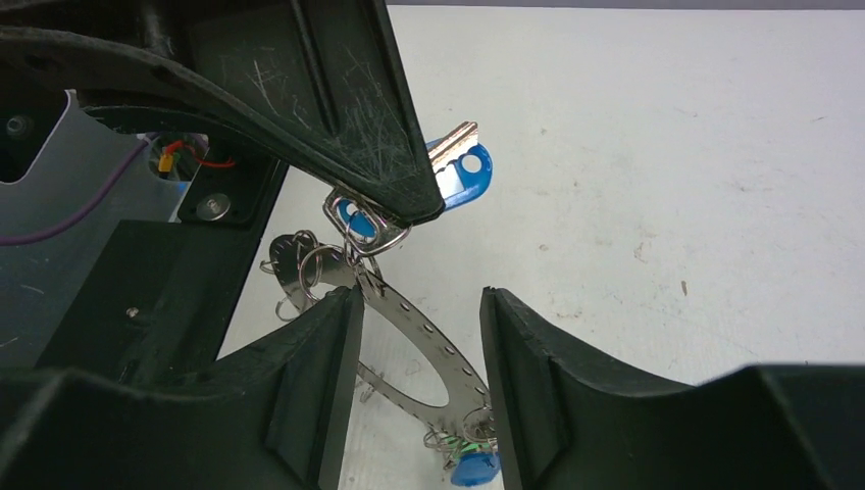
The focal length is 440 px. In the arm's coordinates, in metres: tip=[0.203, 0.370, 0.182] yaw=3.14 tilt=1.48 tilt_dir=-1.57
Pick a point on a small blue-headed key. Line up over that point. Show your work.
Small blue-headed key: at (463, 181)
Spot straight below the gripper: (433, 423)
Gap right in the picture ≈ 0.015 m
Gap up in the picture ≈ 0.023 m
Picture right, in the arm's axes = (cos(yaw), sin(yaw)) = (cos(3.14), sin(3.14)) = (-1.000, 0.002)
Picture up, in the arm's axes = (-sin(yaw), cos(yaw)) = (-0.002, -1.000)
Move = gap right × picture right + gap up × picture up = 0.015 × (-1.000, 0.002) + 0.023 × (-0.002, -1.000) = (-0.015, -0.023) m
Goal = tip + move = (0.203, 0.370) + (-0.015, -0.023) = (0.188, 0.347) m
Distance to move = √((-0.015)² + (-0.023)²) = 0.027 m
Already lined up (within 0.02 m)? 0.027 ≥ 0.02, so no
